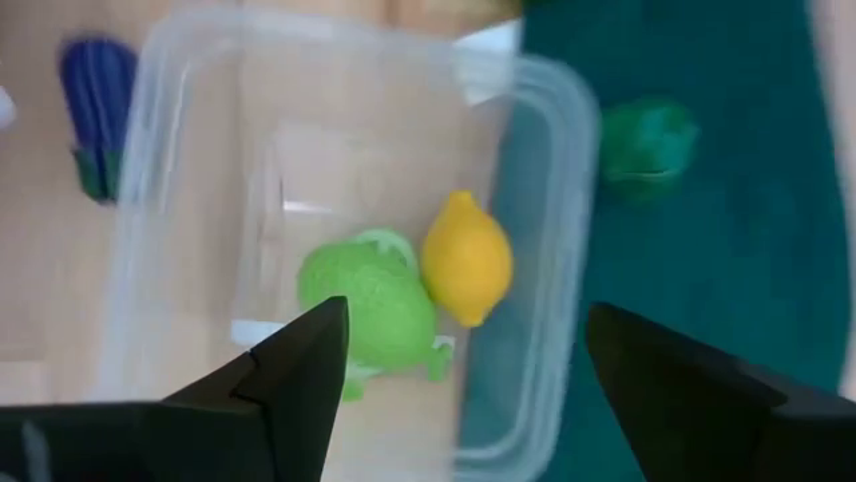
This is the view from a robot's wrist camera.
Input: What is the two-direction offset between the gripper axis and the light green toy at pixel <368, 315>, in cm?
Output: 3.4 cm to the left / 3.6 cm down
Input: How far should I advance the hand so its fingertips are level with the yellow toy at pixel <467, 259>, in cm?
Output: about 8.4 cm
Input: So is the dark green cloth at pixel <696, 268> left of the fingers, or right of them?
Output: right
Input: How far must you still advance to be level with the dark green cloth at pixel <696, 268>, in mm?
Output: about 129 mm
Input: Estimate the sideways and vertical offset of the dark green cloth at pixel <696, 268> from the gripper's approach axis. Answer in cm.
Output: 14.3 cm to the right / 4.3 cm down
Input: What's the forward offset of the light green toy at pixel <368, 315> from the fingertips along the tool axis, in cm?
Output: about 6.4 cm
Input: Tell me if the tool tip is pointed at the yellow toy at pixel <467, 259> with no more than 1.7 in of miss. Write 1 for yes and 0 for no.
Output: 1
